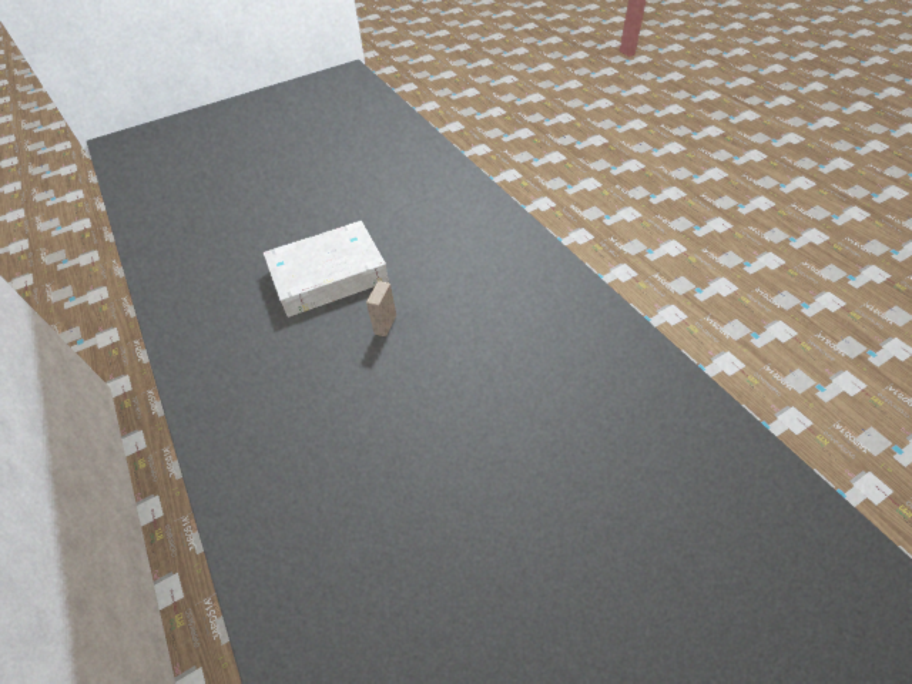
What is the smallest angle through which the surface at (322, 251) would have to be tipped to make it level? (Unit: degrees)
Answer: ~0 deg
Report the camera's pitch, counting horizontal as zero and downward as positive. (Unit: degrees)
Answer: ~51 deg
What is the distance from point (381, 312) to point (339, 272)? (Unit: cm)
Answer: ~10 centimetres
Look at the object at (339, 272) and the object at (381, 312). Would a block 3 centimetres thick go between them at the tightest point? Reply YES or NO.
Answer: YES
